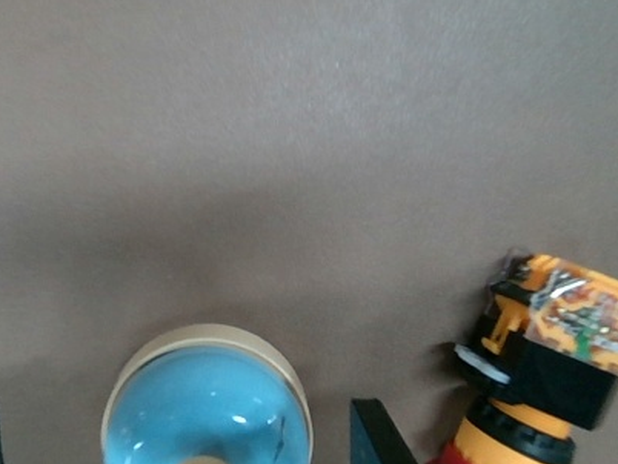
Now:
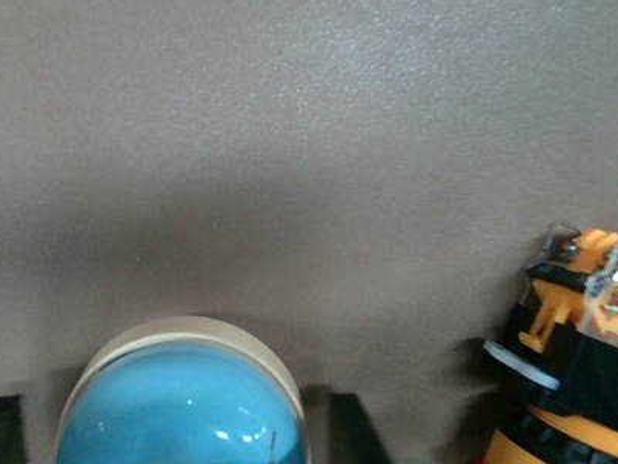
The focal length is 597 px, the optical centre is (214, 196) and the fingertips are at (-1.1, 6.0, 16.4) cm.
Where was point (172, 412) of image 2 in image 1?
[200, 402]
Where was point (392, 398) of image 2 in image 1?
[380, 392]
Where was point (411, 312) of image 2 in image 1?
[395, 321]
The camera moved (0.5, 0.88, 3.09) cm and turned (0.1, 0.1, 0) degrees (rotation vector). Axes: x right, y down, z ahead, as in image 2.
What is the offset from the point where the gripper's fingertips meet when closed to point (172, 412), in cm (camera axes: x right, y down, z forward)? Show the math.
In image 1: (200, 402)
Lens distortion: small
Without the rotation = (200, 402) rotated by (-0.1, -0.1, 0) degrees = (199, 403)
Shift in x = 199 − 172 = 27 px
Pixels from centre = 199 − 214 = -15 px
Depth = (focal length × move right − pixels from centre × move ahead) / shift = (597 × 0.5 − (-15) × 3.09) / 27 = (298.5 − (-46.35)) / 27 = 344.85 / 27 = 12.8 cm
Right of the camera = (x − centre x) × depth / focal length = (172 − 214) × 12.8 / 597 = -0.9 cm
Down from the camera = (y − centre y) × depth / focal length = (412 − 196) × 12.8 / 597 = 4.6 cm
From the fingertips = (right, down, depth) − fingertips = (-0.9, 4.6, 12.8) − (-1.1, 6.0, 16.4) = (0.2, -1.4, -3.6) cm
Would closing now pinch that exact spot? maybe
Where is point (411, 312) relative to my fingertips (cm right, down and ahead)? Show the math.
In image 1: (395, 321)
Lens distortion: small
Without the rotation = (395, 321) rotated by (-0.1, -0.1, 0) degrees = (394, 322)
Shift in x = 394 − 411 = -17 px
Pixels from centre = 394 − 214 = 180 px
Depth = (focal length × move right − pixels from centre × move ahead) / shift = (597 × 0.5 − 180 × 3.09) / (-17) = (298.5 − 556.2) / (-17) = -257.7 / (-17) = 15.2 cm
Right of the camera = (x − centre x) × depth / focal length = (411 − 214) × 15.2 / 597 = 5.0 cm
Down from the camera = (y − centre y) × depth / focal length = (312 − 196) × 15.2 / 597 = 3.0 cm
From the fingertips = (right, down, depth) − fingertips = (5.0, 3.0, 15.2) − (-1.1, 6.0, 16.4) = (6.1, -3.0, -1.2) cm
Would closing now pinch that exact spot? no
